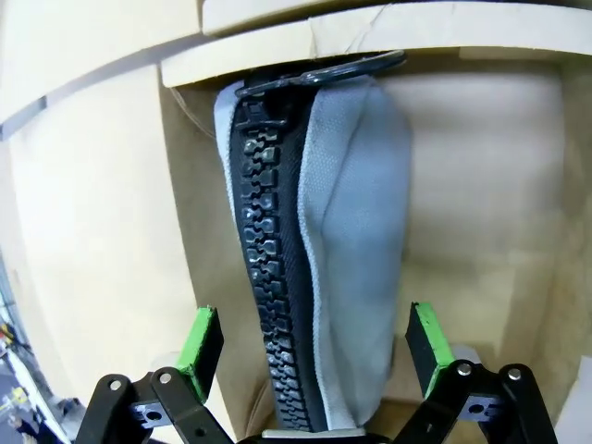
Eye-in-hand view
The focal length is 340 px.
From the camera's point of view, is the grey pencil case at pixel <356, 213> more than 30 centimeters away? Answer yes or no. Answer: No
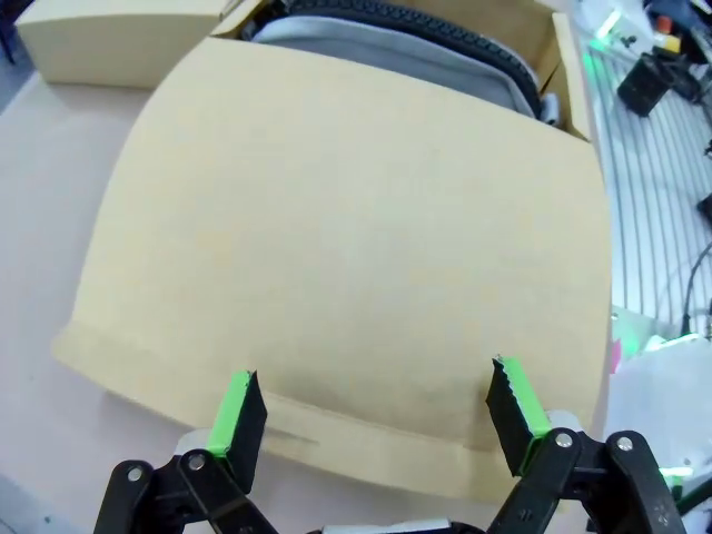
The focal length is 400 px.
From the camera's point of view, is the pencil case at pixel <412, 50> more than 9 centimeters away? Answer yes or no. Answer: Yes
